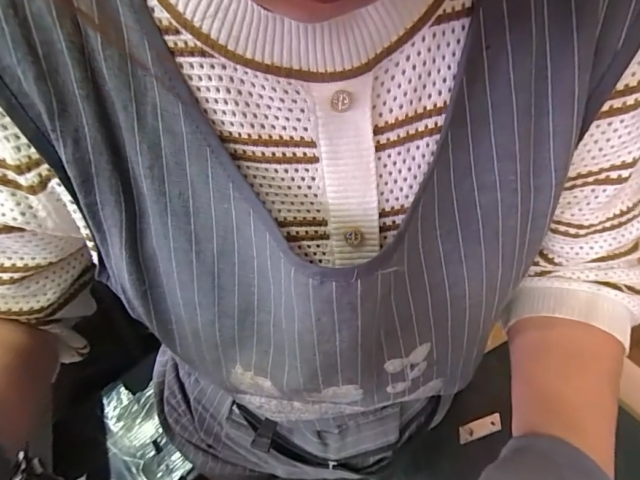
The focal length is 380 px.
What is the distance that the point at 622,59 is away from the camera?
18.2 cm

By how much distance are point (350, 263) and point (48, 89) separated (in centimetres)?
16.7

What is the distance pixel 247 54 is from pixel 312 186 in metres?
0.071

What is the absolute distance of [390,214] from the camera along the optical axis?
210 mm

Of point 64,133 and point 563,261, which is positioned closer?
point 64,133

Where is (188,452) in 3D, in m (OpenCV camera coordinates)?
(-0.152, 0.245, 0.437)

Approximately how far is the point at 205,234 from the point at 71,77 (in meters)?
0.093

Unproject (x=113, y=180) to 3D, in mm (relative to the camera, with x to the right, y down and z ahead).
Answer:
(-102, -30, 188)

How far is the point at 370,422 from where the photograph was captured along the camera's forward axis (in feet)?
1.130

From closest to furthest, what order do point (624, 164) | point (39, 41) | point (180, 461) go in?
point (39, 41)
point (624, 164)
point (180, 461)

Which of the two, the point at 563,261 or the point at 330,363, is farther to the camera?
the point at 563,261

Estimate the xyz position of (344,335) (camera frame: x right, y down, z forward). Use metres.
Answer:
(0.013, 0.048, 0.191)

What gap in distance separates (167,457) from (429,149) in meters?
0.751

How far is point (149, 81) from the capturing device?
18.3 cm

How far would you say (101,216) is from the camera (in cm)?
19.4

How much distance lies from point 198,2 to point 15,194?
5.41 inches

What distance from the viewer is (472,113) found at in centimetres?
19.0

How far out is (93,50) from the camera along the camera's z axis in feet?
0.586

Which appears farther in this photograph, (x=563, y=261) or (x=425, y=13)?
(x=563, y=261)

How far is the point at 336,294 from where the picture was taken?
0.569 feet

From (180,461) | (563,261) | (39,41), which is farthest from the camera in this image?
(180,461)

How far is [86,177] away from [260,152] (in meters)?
0.084

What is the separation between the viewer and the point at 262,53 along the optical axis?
17.5 cm
